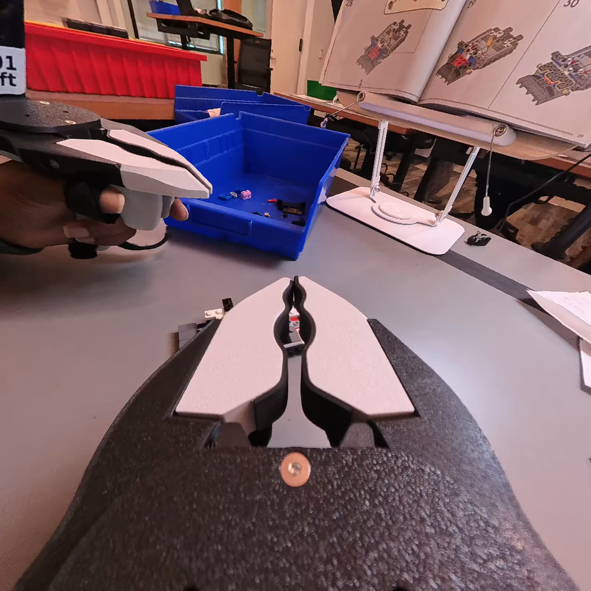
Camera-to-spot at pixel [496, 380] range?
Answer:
approximately 22.3cm
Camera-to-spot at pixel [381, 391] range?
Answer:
approximately 6.9cm
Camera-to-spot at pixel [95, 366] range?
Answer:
approximately 18.3cm
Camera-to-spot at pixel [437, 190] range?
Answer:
approximately 209.8cm
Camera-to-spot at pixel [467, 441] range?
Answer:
approximately 5.8cm
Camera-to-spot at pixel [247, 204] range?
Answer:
approximately 41.0cm
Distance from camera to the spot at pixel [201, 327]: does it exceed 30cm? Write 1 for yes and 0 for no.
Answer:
0
